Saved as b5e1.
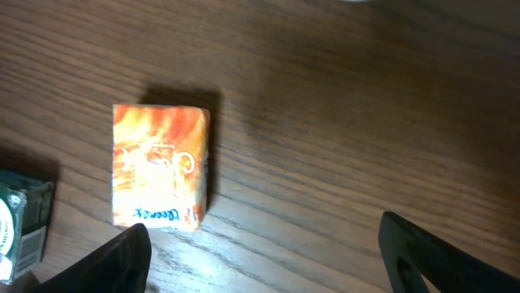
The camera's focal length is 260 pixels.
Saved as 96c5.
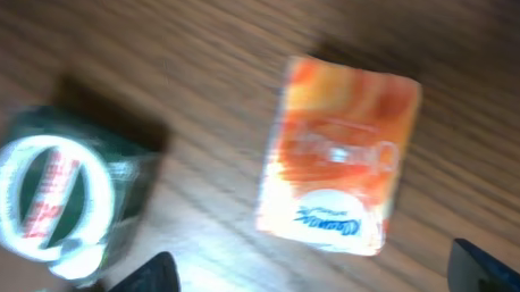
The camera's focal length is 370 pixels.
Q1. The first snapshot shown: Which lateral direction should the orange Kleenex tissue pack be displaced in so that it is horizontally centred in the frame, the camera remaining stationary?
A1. Right.

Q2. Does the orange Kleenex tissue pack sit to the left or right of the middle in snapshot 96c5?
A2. Right.

